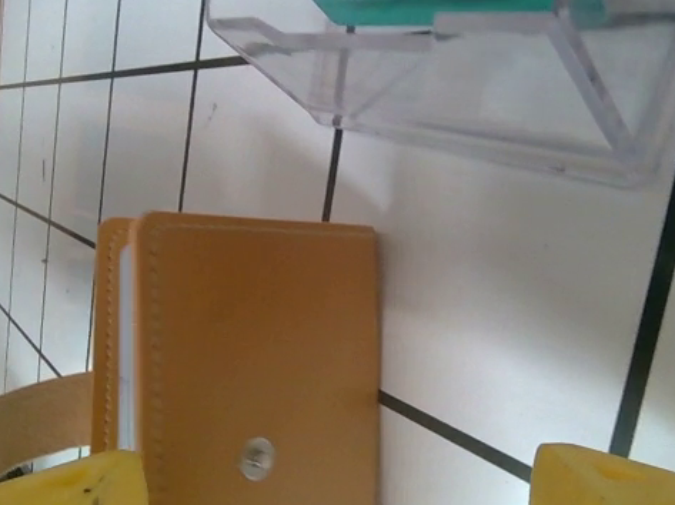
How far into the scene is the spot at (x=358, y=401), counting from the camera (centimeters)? ~15.5 cm
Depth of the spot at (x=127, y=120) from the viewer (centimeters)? ~30.3 cm
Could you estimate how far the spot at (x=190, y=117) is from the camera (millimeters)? ~250 mm
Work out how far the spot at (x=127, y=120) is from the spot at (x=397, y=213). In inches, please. ~8.0 in
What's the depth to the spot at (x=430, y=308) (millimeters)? ~150 mm
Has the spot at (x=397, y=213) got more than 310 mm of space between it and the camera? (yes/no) no
